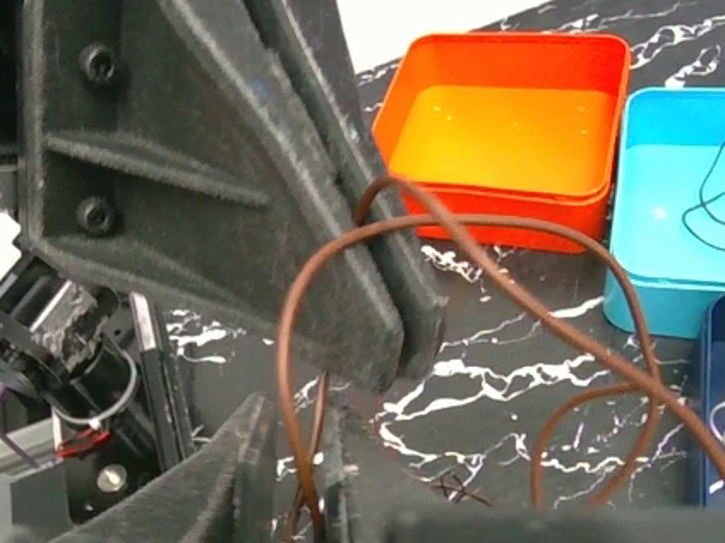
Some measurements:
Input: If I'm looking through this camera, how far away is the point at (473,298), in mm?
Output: Depth: 547 mm.
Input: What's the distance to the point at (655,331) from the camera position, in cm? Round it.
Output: It's about 50 cm away.
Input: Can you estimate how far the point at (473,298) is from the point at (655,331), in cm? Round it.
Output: Just about 13 cm.
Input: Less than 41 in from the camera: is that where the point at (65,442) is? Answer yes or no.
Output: Yes
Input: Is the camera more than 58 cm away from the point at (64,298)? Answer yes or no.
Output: No
